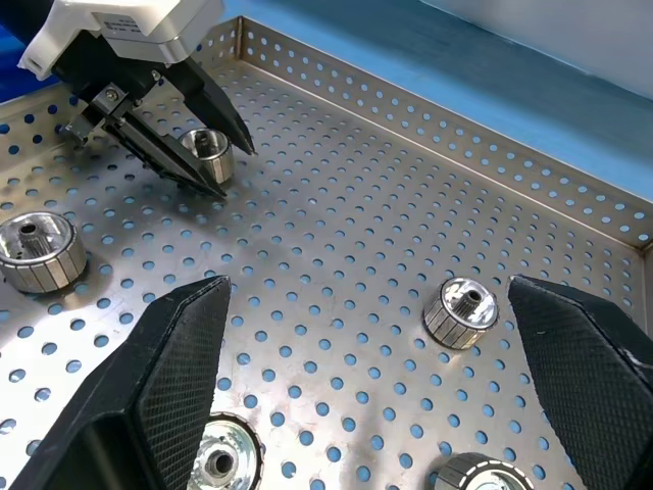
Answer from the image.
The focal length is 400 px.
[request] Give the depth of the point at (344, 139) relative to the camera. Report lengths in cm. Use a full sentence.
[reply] The point at (344, 139) appears at a camera distance of 33.1 centimeters.
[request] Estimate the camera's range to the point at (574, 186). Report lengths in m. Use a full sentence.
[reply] Seen from the camera, the point at (574, 186) lies at a depth of 0.312 meters.
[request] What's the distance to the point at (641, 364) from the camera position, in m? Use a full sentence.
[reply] In camera coordinates, the point at (641, 364) has a depth of 0.060 meters.
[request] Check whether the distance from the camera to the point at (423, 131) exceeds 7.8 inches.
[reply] yes
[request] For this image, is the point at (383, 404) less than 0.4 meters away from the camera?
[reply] yes
